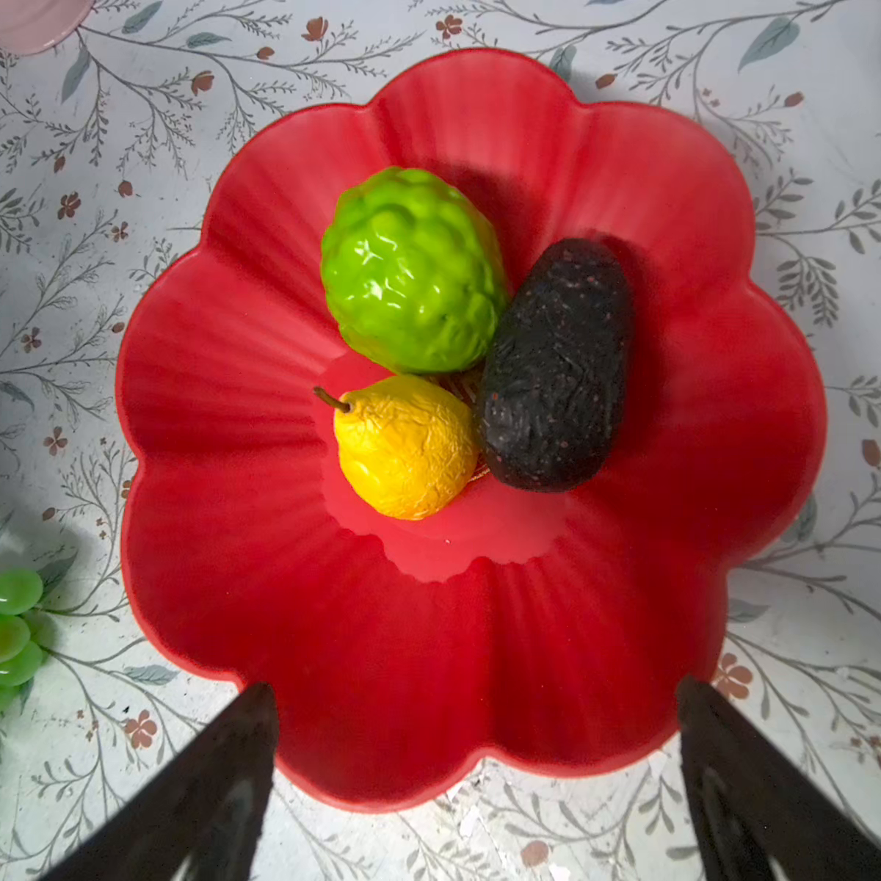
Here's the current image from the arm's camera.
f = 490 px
Input: If objects were handed over in order from the top of the image to the bottom, which of the lime-green scaly ball or the small yellow fruit located at (406, 442) would be handed over first? Format: JSON
Output: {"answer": "the lime-green scaly ball"}
Input: Using the usual image convention with the origin at the top-left corner, which has a greater row index: the small yellow fruit located at (406, 442) or the lime-green scaly ball? Format: JSON
Output: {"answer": "the small yellow fruit"}
